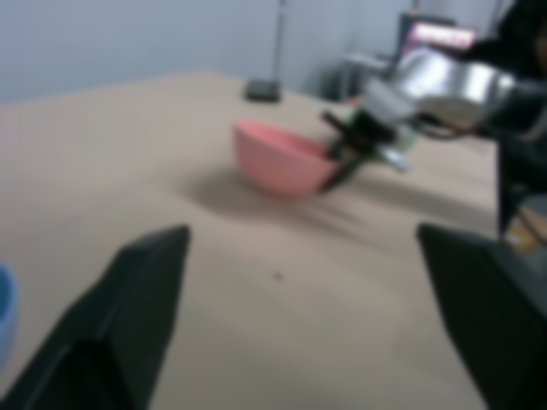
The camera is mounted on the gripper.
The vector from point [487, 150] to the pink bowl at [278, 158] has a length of 53 cm.
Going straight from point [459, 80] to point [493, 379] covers 34 cm.
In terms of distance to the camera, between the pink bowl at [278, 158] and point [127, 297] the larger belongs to the pink bowl at [278, 158].
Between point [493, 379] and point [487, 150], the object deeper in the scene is point [487, 150].
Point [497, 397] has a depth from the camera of 7 cm.
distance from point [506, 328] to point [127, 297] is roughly 7 cm
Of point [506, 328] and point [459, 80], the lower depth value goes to point [506, 328].
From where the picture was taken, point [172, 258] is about 9 cm away.
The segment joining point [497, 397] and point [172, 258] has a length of 8 cm.
